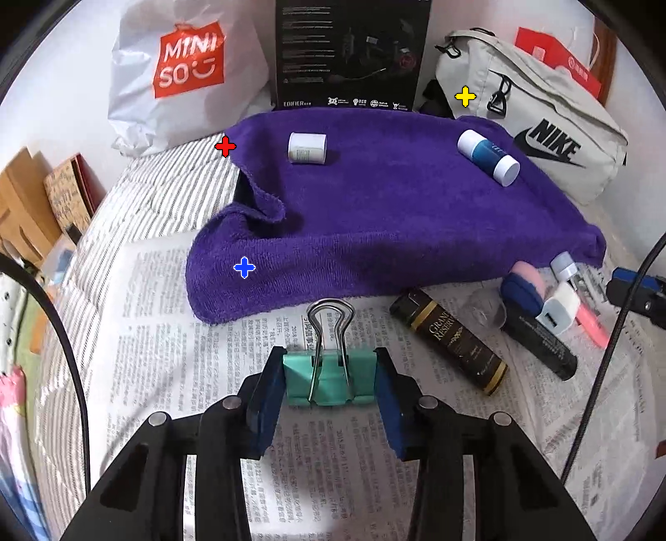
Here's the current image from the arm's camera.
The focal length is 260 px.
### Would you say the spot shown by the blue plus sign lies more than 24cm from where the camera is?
no

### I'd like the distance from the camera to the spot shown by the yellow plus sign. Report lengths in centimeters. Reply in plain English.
Close to 26cm.

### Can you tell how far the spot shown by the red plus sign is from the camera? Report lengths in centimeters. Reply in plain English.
Somewhere near 25cm.

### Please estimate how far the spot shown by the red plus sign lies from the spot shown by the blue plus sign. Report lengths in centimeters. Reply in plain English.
Roughly 23cm.

